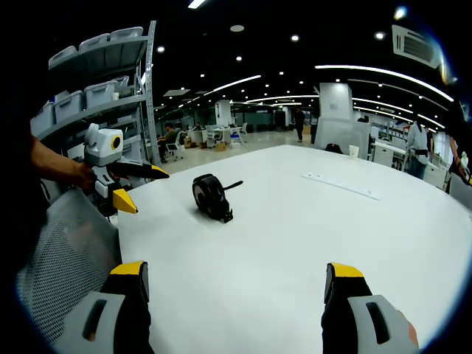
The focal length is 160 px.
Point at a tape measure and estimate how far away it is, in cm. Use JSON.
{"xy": [212, 195], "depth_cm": 31.0}
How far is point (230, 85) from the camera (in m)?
4.741
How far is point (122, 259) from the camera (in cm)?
21.4
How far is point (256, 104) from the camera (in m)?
5.251
